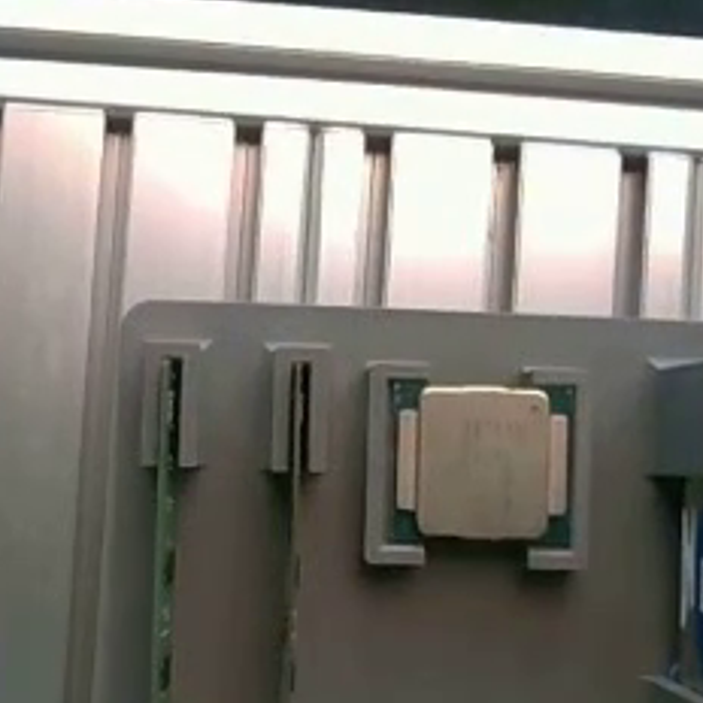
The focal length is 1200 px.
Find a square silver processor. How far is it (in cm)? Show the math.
Pixel: (480, 431)
Edge pixels: (484, 389), (484, 537)
Apparent span = 537 - 389 = 148 px
True span ≈ 4.3 cm
Depth = focal length * true span / apparent span = 1200 * 4.3 / 148 = 34.9 cm
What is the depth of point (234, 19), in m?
0.366
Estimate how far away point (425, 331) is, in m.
0.358
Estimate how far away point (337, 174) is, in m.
0.366
